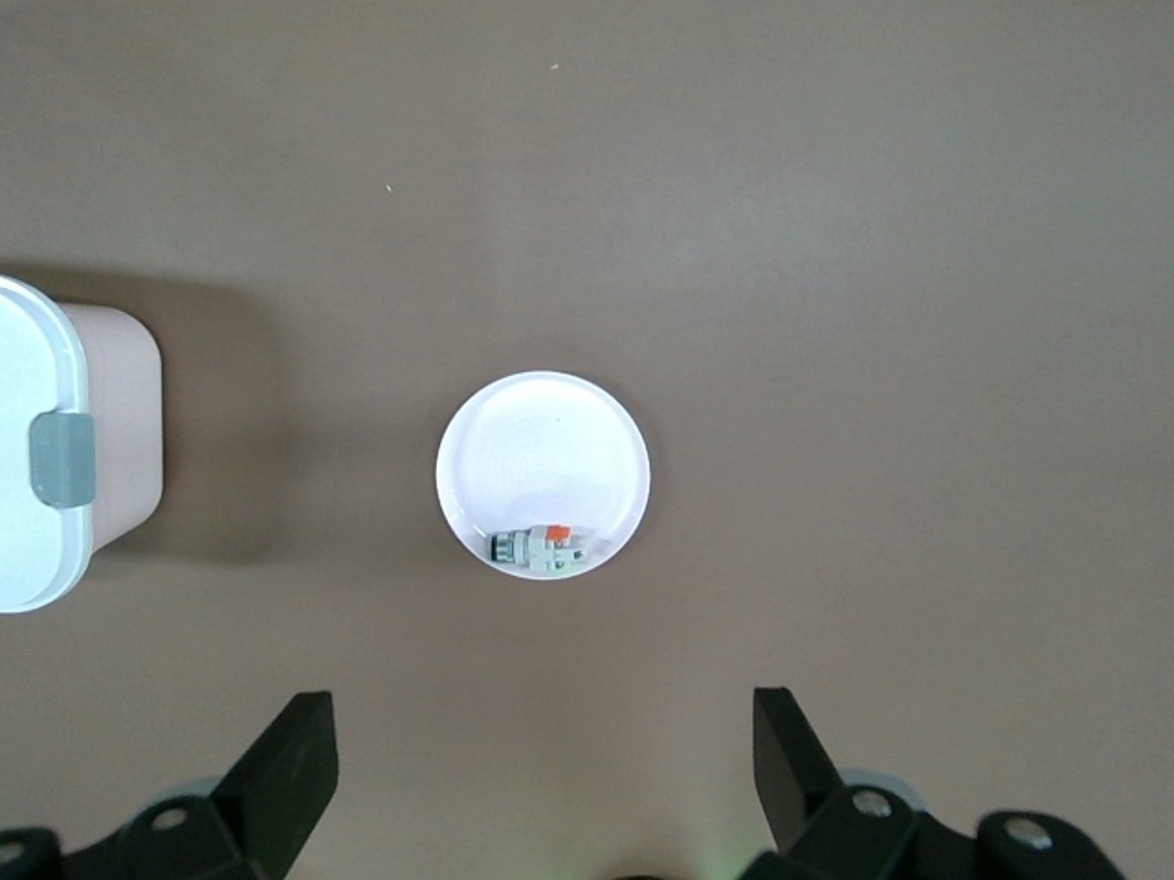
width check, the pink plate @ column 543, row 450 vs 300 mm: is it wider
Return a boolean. False
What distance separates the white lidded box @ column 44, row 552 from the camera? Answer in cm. 48.7 cm.
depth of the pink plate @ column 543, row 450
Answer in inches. 24.3 in.
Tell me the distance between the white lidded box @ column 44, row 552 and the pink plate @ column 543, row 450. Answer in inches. 14.5 in.
